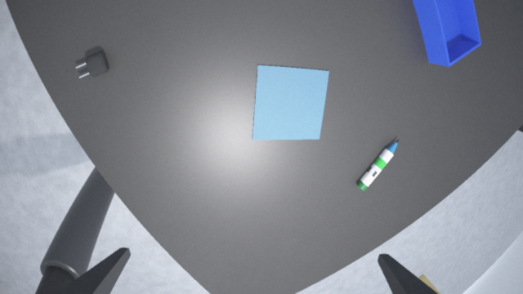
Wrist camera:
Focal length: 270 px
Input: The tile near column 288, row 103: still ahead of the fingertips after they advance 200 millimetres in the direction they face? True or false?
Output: true
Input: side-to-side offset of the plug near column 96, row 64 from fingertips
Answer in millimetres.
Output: left 185 millimetres
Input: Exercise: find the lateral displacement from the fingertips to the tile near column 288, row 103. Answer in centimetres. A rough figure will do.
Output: right 4 centimetres
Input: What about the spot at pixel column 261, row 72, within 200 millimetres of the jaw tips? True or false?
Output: false
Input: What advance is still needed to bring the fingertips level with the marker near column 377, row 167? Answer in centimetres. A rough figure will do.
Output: 31 centimetres
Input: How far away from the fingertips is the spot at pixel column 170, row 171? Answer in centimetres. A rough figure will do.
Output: 28 centimetres
